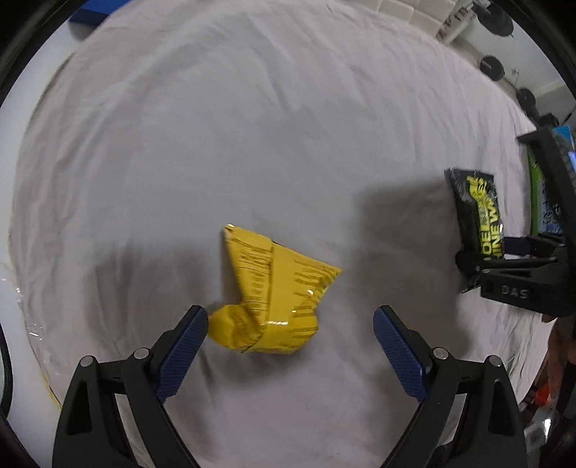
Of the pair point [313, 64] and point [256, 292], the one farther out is point [313, 64].
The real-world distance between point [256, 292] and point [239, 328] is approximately 1 inch.
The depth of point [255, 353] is 6 inches.
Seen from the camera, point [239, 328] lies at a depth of 4 inches.
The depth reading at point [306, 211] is 6 inches.
